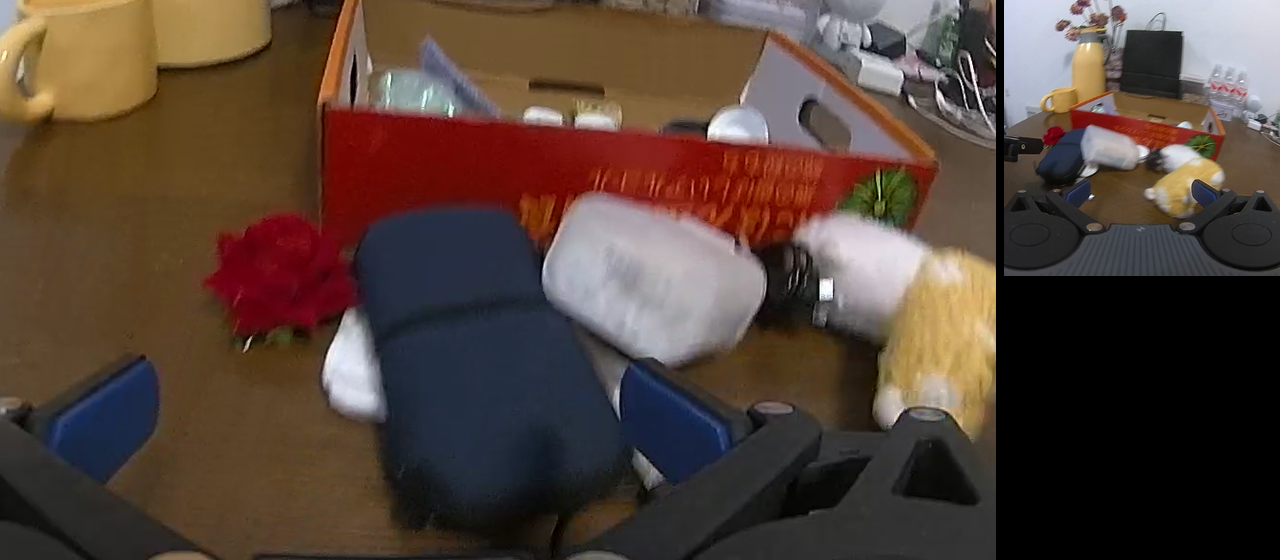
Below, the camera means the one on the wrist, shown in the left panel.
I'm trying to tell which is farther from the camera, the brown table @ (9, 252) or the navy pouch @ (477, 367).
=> The brown table
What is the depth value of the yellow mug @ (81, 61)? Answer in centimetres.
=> 41.3 centimetres
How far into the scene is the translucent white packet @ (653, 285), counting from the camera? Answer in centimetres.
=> 22.3 centimetres
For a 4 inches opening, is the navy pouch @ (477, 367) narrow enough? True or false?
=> True
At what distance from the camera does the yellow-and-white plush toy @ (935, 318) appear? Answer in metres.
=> 0.219 metres
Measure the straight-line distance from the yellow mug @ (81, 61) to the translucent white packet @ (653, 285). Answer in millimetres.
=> 360 millimetres
